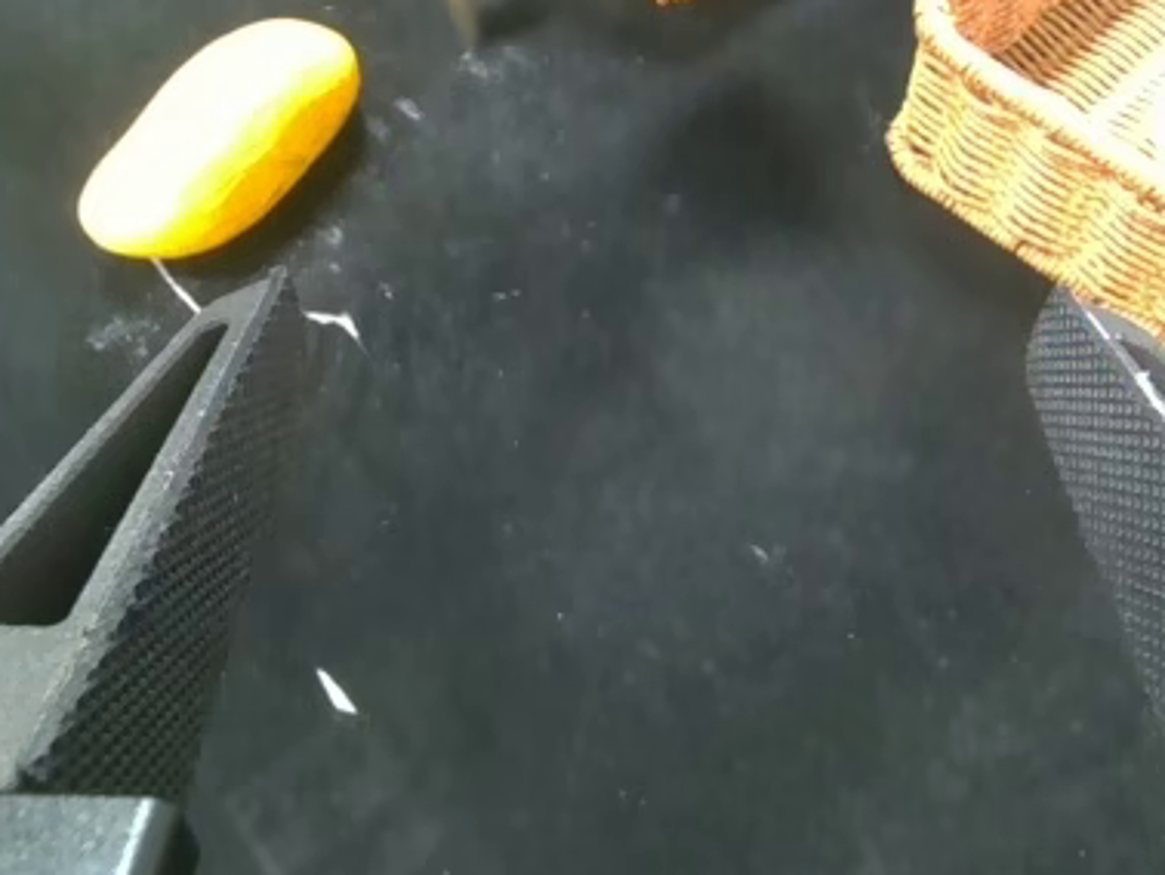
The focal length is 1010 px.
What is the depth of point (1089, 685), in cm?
28.3
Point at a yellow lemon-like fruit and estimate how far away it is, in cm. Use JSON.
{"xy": [238, 124], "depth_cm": 36.9}
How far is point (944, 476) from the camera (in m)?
0.317
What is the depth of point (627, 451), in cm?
33.5
